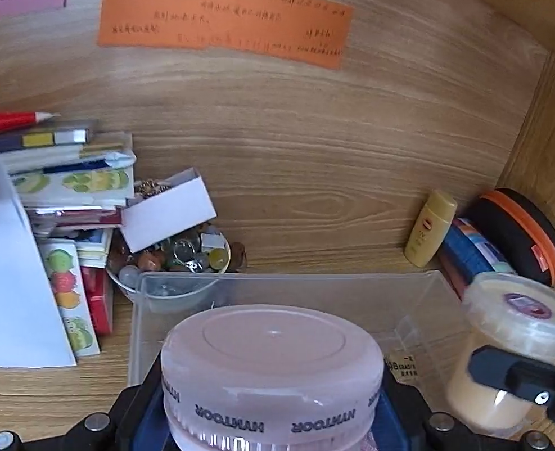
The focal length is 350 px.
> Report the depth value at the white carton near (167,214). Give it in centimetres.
24.5cm.
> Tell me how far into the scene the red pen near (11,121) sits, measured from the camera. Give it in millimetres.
190mm.
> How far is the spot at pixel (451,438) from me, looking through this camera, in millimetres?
61mm.
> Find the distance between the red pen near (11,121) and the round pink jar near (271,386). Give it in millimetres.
257mm.
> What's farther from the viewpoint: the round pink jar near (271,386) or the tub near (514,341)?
The tub.
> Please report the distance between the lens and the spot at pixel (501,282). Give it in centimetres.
15.0cm.
